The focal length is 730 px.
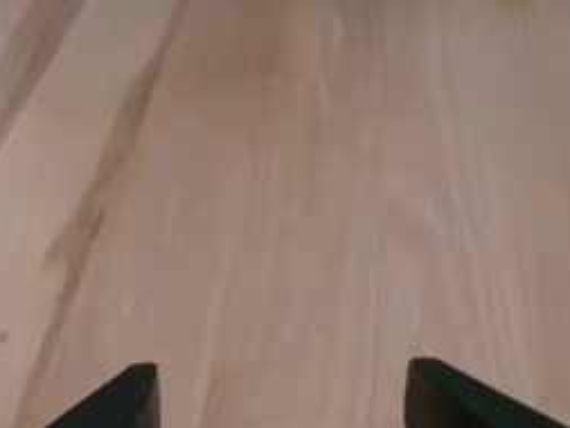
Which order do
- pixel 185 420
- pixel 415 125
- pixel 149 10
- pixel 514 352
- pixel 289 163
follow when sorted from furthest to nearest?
pixel 149 10 > pixel 415 125 > pixel 289 163 > pixel 514 352 > pixel 185 420

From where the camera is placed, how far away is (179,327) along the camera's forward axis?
8.54 inches

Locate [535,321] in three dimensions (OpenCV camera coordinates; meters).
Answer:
(0.077, 0.034, 0.235)

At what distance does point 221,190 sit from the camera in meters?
0.263

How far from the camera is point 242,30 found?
34.0 centimetres

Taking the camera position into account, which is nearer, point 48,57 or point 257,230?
point 257,230

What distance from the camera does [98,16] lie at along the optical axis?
339 mm

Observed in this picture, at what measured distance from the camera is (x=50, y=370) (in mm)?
201

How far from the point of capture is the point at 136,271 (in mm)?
231

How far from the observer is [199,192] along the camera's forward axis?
0.260 metres

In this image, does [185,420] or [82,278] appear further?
[82,278]

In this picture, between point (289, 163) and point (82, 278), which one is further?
point (289, 163)

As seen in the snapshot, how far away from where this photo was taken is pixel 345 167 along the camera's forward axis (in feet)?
0.915

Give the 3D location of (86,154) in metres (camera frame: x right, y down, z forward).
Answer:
(-0.074, -0.022, 0.269)

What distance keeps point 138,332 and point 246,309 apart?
34 millimetres

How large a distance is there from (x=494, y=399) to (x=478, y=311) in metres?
0.146

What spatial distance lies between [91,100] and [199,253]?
3.70 inches

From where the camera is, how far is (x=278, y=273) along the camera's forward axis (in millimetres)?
237

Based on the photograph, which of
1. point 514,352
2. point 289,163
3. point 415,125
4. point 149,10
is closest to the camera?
point 514,352

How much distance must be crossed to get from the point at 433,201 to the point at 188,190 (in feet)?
0.289

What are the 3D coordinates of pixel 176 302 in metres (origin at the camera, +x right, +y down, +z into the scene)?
(-0.034, 0.028, 0.224)

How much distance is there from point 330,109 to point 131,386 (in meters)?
0.224

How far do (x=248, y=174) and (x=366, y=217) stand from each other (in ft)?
0.148
